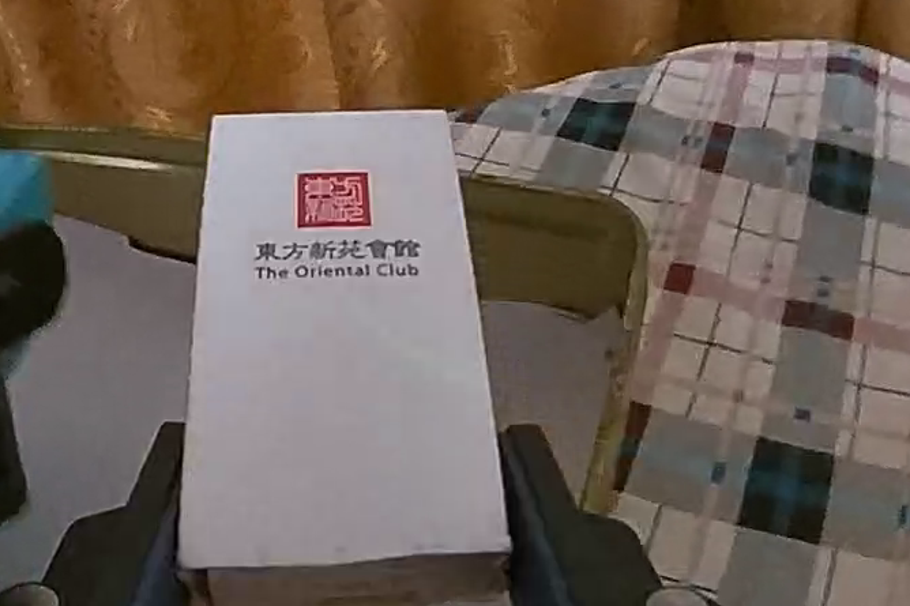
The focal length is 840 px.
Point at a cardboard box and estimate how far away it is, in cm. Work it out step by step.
Position in the image: (338, 420)
Edge pixels: (191, 369), (484, 359)
Size in pixels = √((484 − 191)² + (369 − 359)²) = 293 px
Actual size ≈ 3.8 cm
Distance from the camera = focal length × actual size / size in pixels = 840 × 3.8 / 293 = 10.9 cm
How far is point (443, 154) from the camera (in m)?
0.133
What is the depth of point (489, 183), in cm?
17.4
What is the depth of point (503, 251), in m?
0.183
